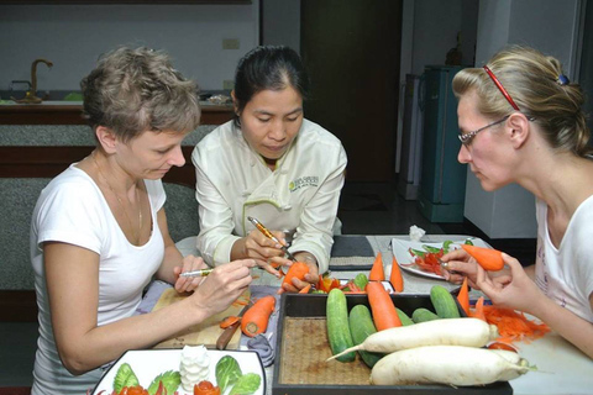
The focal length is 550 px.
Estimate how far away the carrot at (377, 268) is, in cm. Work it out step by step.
Edges: (378, 252), (378, 281)
Real size ≈ 9.3 cm
Size in the image = 281 - 252 = 29 px
Distance from the camera = focal length × real size / size in the image = 550 × 9.3 / 29 = 176.4 cm
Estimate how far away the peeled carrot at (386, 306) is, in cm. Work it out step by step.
Edges: (372, 281), (389, 328)
Real size ≈ 11.5 cm
Size in the image = √((389 - 372)² + (328 - 281)²) = 50 px
Distance from the camera = focal length × real size / size in the image = 550 × 11.5 / 50 = 126.5 cm
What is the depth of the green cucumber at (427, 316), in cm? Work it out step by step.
Edges: (412, 320), (437, 315)
Real size ≈ 5.9 cm
Size in the image = √((437 - 412)² + (320 - 315)²) = 25 px
Distance from the camera = focal length × real size / size in the image = 550 × 5.9 / 25 = 129.8 cm
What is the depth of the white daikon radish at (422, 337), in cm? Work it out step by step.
Edges: (329, 357), (491, 342)
Real size ≈ 32.3 cm
Size in the image = √((491 - 329)² + (357 - 342)²) = 163 px
Distance from the camera = focal length × real size / size in the image = 550 × 32.3 / 163 = 109.0 cm
